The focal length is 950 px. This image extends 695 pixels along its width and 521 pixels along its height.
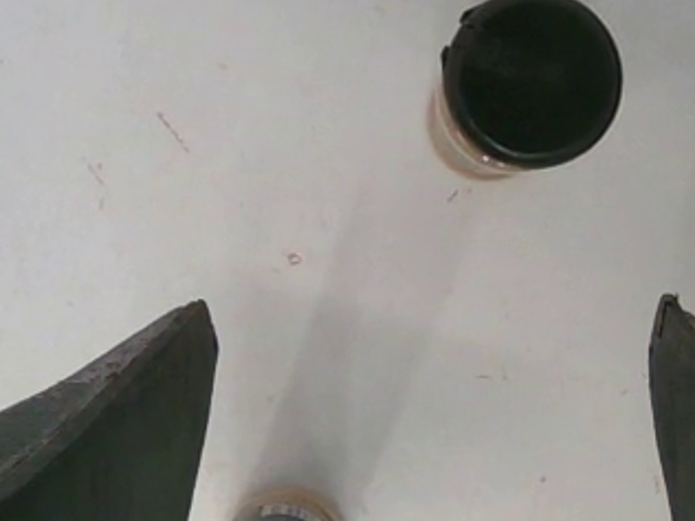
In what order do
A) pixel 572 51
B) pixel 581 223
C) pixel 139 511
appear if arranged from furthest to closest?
pixel 581 223 > pixel 572 51 > pixel 139 511

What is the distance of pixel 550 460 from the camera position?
1.043 feet

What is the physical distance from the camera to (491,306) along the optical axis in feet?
1.038

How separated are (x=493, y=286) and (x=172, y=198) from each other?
11.0cm

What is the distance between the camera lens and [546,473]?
318 mm

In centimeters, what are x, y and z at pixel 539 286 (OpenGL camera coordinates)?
(6.5, -0.9, -31.6)

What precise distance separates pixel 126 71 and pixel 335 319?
10.7 centimetres

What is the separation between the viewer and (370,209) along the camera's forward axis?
316 mm

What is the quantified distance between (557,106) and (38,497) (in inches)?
6.05

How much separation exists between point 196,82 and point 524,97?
5.54 inches

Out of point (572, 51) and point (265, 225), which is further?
point (265, 225)

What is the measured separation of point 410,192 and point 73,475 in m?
0.231

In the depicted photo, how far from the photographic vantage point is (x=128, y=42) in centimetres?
31.6

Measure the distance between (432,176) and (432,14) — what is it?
0.178 ft

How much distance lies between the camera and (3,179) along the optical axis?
0.320m

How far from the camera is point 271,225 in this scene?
318 millimetres

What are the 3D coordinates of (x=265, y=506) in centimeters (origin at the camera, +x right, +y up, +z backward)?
(-2.5, -7.7, -30.6)

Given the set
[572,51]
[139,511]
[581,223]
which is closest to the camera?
[139,511]

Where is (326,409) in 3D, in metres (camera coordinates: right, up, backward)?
(-0.006, -0.049, -0.320)

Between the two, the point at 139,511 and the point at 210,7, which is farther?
the point at 210,7

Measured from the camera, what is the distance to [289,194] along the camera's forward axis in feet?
1.040

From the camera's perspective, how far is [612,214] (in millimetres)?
314

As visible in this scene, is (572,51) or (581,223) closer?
(572,51)
